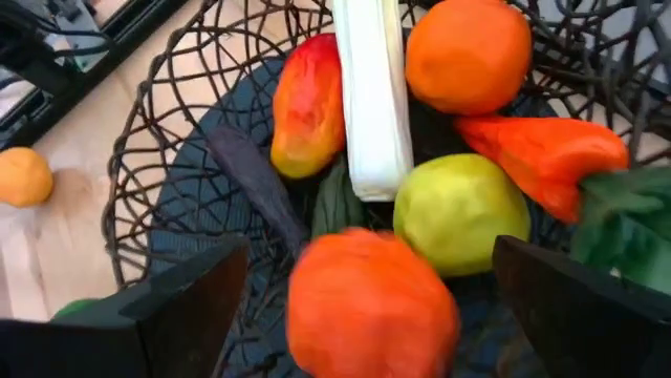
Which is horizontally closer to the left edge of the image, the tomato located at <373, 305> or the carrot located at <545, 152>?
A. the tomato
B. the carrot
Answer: A
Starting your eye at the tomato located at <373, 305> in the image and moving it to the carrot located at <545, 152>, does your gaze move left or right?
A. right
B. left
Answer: A
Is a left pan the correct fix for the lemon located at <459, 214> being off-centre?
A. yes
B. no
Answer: B
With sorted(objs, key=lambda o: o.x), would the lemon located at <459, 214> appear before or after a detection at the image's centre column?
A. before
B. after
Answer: B
